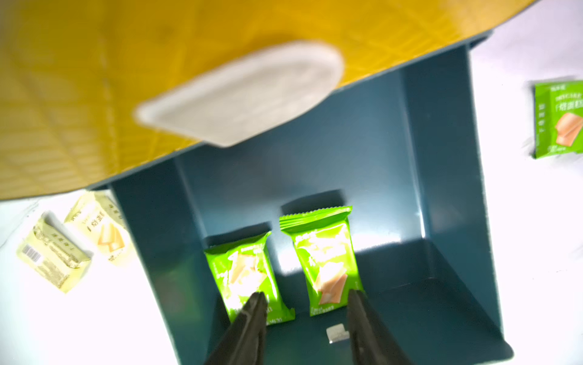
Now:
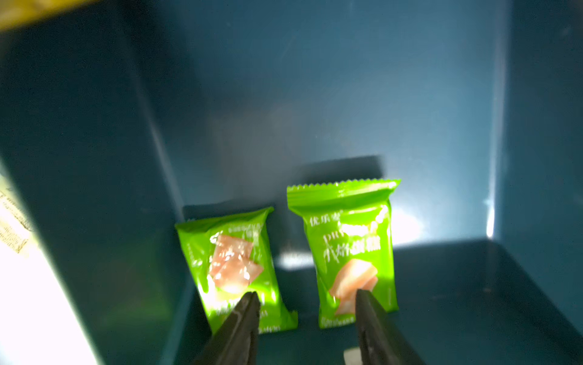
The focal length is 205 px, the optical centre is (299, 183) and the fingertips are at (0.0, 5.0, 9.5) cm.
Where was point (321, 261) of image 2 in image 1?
[307, 266]
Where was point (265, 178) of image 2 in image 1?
[262, 211]
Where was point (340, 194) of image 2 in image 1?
[314, 218]
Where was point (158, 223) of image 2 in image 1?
[192, 250]
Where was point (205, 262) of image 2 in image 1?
[226, 275]
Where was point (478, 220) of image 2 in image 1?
[414, 226]
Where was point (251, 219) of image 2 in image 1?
[256, 241]
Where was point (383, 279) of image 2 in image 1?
[351, 274]
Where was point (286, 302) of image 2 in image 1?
[285, 299]
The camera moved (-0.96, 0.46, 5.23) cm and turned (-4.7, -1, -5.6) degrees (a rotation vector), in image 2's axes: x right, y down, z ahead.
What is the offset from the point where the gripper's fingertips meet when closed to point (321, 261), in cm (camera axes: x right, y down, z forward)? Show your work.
Match in image 1: (307, 266)
Lens distortion: small
Without the rotation = (307, 266) rotated by (4.7, 1, 5.6) degrees = (303, 248)
Disparity in x = 303 - 321 = -18 px
Pixels from centre = 303 - 299 = 4 px
Depth = (focal length * move right - pixels from centre * move ahead) / disparity = (205 * (-0.96) - 4 * 5.23) / (-18) = (-196.8 - 20.92) / (-18) = -217.72 / (-18) = 12.1 cm
Right of the camera ~ 1.3 cm
Down from the camera ~ 4.3 cm
Offset = (right, down, depth) - fingertips = (1.3, 4.3, 12.1) - (0.0, 5.0, 9.5) = (1.3, -0.7, 2.6) cm
Is that point where the fingertips would close? no
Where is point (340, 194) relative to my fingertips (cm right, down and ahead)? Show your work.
Match in image 1: (314, 218)
Lens distortion: small
Without the rotation = (314, 218) rotated by (4.7, 1, 5.6) degrees = (315, 202)
Disparity in x = 315 - 340 = -25 px
Pixels from centre = 315 - 299 = 16 px
Depth = (focal length * move right - pixels from centre * move ahead) / disparity = (205 * (-0.96) - 16 * 5.23) / (-25) = (-196.8 - 83.68) / (-25) = -280.48 / (-25) = 11.2 cm
Right of the camera = (x - centre x) * depth / focal length = (340 - 299) * 11.2 / 205 = 2.2 cm
Down from the camera = (y - centre y) * depth / focal length = (194 - 183) * 11.2 / 205 = 0.6 cm
Offset = (right, down, depth) - fingertips = (2.2, 0.6, 11.2) - (0.0, 5.0, 9.5) = (2.2, -4.4, 1.7) cm
Is that point where the fingertips would close? no
